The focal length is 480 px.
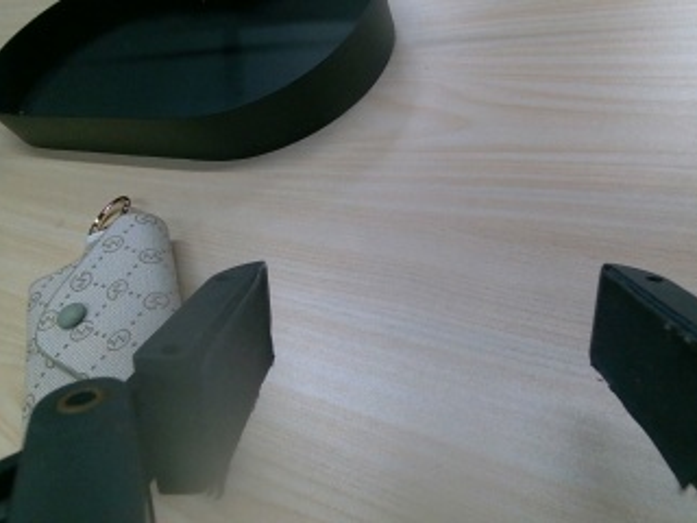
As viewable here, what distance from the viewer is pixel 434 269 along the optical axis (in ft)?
0.57

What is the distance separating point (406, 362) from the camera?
0.522 feet

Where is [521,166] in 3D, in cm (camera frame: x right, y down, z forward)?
(7.0, -3.8, 18.6)

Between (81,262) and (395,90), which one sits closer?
(81,262)

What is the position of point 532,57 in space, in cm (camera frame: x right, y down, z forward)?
(8.8, -9.7, 21.8)

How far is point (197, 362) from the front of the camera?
0.222ft

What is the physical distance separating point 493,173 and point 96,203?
0.690 feet

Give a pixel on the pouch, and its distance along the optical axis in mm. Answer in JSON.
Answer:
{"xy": [107, 288], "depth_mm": 190}

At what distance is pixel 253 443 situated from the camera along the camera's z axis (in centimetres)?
16.3

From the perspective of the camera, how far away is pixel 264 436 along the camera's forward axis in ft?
0.53

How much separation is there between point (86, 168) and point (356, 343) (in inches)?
8.46

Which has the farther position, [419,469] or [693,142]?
[693,142]

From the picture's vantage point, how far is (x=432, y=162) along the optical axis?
0.667 ft

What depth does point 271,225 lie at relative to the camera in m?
0.21

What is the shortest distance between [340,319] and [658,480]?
109 mm

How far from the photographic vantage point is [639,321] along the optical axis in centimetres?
7.9

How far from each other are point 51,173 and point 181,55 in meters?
0.11

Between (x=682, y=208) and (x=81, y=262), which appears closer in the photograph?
(x=682, y=208)
